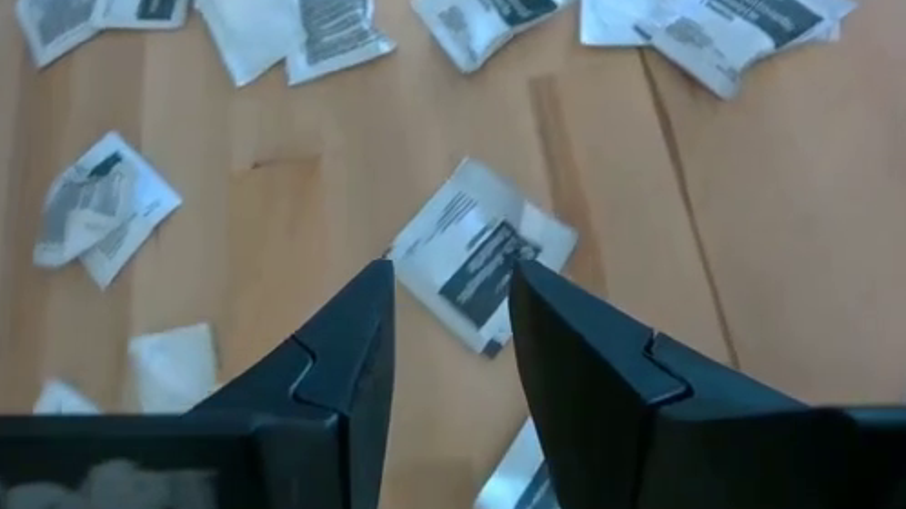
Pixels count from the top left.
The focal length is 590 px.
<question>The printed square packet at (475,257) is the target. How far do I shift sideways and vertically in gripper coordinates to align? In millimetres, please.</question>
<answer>14 millimeters right, 43 millimeters down</answer>
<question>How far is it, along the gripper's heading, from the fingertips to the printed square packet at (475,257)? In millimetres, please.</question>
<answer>100 millimeters</answer>
